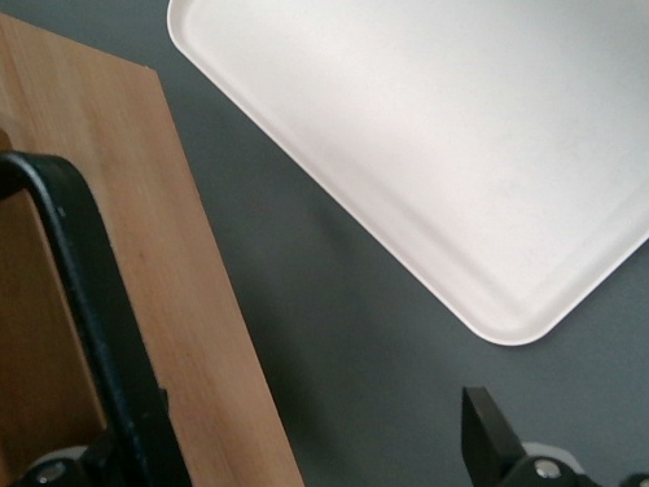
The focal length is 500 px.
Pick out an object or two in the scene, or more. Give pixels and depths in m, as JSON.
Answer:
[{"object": "handle", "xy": [88, 288], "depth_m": 0.114}]

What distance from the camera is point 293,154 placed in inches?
15.09

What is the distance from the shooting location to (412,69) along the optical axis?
34.6 centimetres

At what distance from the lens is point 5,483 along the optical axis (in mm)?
124

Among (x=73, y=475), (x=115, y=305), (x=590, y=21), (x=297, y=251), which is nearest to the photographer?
(x=73, y=475)

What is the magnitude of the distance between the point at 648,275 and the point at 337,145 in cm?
22.5

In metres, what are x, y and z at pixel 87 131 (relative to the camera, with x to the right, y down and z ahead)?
(-0.088, -0.042, 0.187)

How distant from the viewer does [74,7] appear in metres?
0.459

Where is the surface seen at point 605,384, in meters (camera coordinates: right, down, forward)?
(0.183, 0.092, 0.321)

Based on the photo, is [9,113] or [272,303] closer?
[9,113]

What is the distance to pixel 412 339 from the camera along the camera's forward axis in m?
0.368

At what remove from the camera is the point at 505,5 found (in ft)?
1.043

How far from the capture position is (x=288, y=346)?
410 millimetres

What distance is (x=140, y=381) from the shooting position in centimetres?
11.9

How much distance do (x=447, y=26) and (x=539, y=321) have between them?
21.0 centimetres

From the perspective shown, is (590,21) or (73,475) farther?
(590,21)

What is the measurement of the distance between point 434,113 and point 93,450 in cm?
29.7

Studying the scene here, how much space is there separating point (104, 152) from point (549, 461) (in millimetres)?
177
